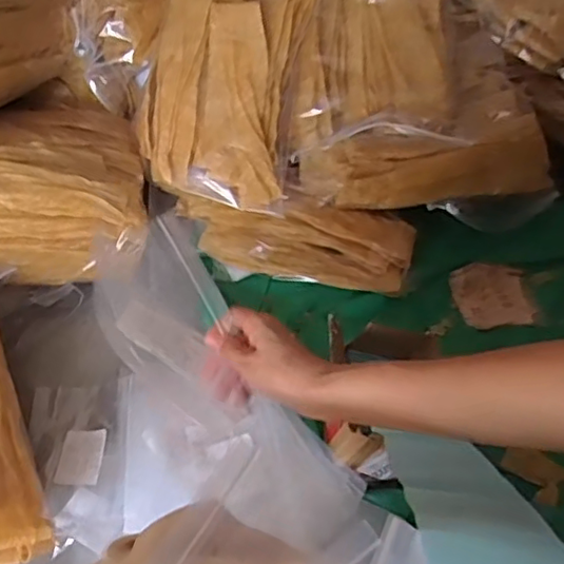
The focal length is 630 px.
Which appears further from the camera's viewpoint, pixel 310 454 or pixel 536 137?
pixel 536 137

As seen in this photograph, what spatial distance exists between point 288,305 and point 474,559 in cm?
66.0

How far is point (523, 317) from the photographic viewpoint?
3.256 ft

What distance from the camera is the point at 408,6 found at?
40.48 inches

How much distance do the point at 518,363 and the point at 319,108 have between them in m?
0.640

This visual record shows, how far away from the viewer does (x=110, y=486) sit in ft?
2.553

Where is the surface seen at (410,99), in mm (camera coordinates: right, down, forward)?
(181, -269, 988)

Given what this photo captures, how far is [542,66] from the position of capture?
3.585 feet

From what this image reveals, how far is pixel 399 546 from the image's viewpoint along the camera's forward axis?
1.278 ft

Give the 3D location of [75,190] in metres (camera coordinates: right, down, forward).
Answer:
(-0.296, -0.130, 0.868)

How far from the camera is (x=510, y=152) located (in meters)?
0.997

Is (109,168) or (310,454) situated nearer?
(310,454)

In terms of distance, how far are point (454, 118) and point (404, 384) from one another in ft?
2.130

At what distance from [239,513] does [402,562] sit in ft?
1.381

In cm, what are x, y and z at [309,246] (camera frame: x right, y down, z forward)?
(3.6, -5.5, 101.6)

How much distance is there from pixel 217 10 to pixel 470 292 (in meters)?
0.576

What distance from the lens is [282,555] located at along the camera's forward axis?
0.446 m

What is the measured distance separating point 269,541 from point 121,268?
0.542 meters

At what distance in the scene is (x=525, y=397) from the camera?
435 millimetres

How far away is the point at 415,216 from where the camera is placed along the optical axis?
3.351 ft
